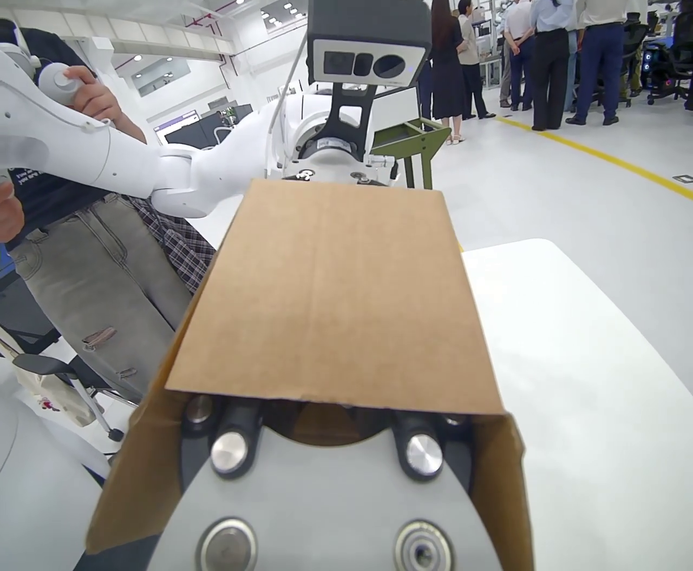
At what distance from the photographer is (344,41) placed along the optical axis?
0.125 metres

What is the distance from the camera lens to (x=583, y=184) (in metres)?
1.559

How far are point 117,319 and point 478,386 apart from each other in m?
0.708

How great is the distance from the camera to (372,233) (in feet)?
0.283

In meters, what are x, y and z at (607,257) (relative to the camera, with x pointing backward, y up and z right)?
(-1.092, 0.065, 1.273)

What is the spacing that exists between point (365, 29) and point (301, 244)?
123mm

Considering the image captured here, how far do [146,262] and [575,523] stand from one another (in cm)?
78.4

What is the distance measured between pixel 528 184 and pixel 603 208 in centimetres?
52.3

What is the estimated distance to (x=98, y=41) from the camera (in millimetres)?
2919

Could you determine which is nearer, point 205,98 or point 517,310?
point 517,310

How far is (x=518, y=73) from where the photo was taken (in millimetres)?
2834

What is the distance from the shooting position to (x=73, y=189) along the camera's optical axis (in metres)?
0.442

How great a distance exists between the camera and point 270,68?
4.821 metres

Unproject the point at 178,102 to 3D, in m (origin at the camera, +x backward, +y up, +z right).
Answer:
(-4.749, 3.245, -3.016)

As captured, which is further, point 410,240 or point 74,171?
point 74,171

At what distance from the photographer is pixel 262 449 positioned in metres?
0.058

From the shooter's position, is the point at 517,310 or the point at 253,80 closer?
the point at 517,310

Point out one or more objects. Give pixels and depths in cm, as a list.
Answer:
- carton [336, 291]: 7.3 cm
